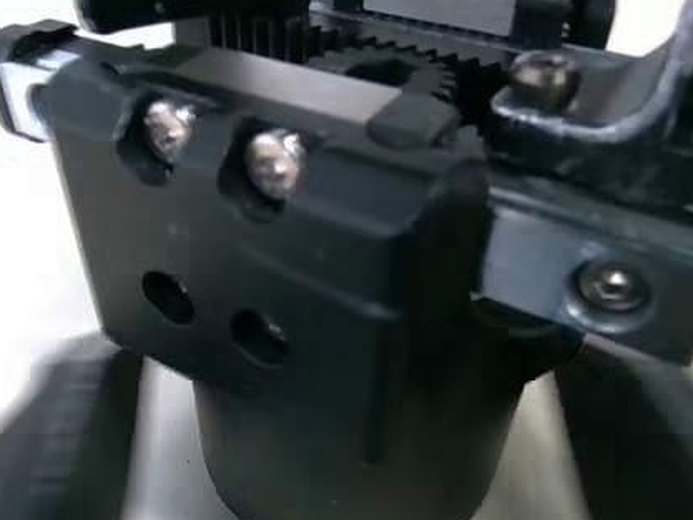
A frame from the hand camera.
- what's the real distance the spot at pixel x=98, y=241 to the spot at pixel x=263, y=487
Options: 73 millimeters | 301 millimeters | 36 millimeters | 149 millimeters
- 36 millimeters
- what's the real distance the spot at pixel x=221, y=512 to the spot at pixel x=559, y=379
Options: 243 millimeters | 86 millimeters | 145 millimeters | 51 millimeters
- 51 millimeters
- what's the real distance the spot at pixel x=474, y=5 to the spot at pixel x=118, y=296
Options: 177 millimeters | 94 millimeters | 50 millimeters
- 50 millimeters
- How far away does the spot at pixel x=118, y=296 sit from the point where this was shot?
Options: 65 millimeters | 133 millimeters
- 65 millimeters
- How far away does the spot at pixel x=221, y=512 sit from the point where this was shot?
Options: 48 millimeters | 93 millimeters | 13 millimeters | 25 millimeters
- 93 millimeters
- What distance is the spot at pixel x=474, y=5 from the camera at?
Options: 75 millimeters | 21 millimeters | 39 millimeters
- 75 millimeters
